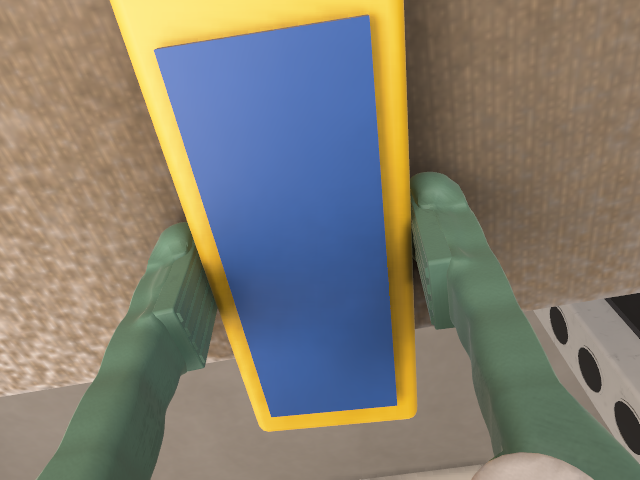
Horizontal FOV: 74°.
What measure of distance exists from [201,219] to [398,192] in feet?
0.168

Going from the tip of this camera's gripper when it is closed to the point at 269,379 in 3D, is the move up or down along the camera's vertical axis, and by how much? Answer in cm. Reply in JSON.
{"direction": "down", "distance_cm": 4.5}

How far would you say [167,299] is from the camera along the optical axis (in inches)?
4.19

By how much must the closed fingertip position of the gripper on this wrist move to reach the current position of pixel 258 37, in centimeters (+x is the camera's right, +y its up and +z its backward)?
(-0.9, 4.1, 5.0)

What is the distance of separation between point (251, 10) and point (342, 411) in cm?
12.9

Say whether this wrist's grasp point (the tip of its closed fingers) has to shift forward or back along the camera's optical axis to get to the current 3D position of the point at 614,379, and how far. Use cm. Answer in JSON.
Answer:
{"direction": "forward", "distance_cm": 34.4}

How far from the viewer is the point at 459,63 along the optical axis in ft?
0.367

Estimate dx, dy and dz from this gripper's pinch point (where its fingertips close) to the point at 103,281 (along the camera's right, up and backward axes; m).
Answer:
(-0.072, -0.014, -0.013)

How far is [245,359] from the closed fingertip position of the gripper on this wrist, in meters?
0.044

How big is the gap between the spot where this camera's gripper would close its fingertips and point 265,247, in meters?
0.026

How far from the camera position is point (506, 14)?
0.106 meters

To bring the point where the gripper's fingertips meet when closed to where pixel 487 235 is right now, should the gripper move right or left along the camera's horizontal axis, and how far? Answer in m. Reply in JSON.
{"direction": "right", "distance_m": 0.058}

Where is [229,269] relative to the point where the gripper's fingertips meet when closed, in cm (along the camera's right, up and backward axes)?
(-2.1, -0.8, 2.0)

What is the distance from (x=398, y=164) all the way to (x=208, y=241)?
0.054m

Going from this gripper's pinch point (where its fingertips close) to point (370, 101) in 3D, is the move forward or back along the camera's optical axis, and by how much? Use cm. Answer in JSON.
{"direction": "back", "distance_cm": 4.3}

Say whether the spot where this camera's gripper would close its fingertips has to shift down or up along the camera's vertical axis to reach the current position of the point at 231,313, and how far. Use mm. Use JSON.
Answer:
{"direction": "down", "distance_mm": 22}

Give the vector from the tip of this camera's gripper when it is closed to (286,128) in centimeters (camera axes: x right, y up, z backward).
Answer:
(-0.4, 2.5, 4.0)

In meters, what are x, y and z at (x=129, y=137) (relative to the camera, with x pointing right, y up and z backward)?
(-0.055, 0.029, -0.122)

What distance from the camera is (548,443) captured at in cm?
5.9

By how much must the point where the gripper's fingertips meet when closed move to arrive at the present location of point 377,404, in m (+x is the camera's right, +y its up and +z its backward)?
(0.023, -0.056, -0.010)
